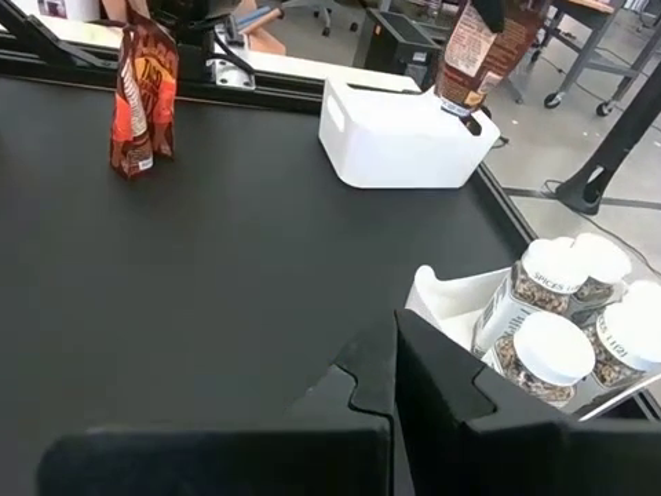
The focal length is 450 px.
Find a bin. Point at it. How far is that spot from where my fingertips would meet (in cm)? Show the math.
Where the fingertips would meet: pixel (393, 326), depth ≈ 10.9 cm
Bin: pixel (398, 135), depth ≈ 48.2 cm
Forward = object depth - fingertip depth = 48.2 - 10.9 = 37.3 cm
Right of the fingertips ≈ 4.2 cm
Down from the fingertips ≈ -14.2 cm
Straight-line distance = √(forward² + right² + down²) = √(37.3² + 4.2² + (-14.2)²) = 40.1 cm
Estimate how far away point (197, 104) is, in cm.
56.4
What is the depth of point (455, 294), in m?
0.38
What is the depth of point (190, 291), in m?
0.36
